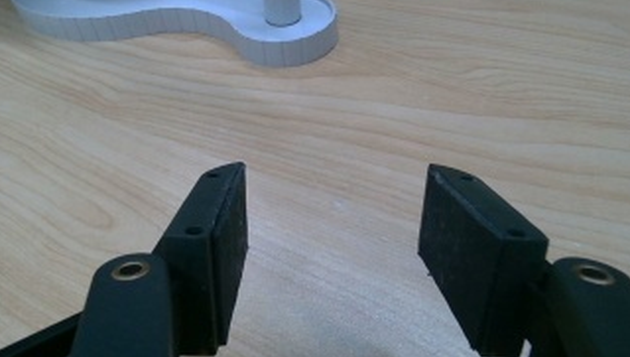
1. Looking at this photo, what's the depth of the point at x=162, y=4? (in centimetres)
~25.1 cm
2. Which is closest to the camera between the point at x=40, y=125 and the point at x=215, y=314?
The point at x=215, y=314
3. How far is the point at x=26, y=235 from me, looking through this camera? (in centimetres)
~15.8 cm
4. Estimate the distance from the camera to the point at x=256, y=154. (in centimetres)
~18.3 cm
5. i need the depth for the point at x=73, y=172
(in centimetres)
~18.0 cm
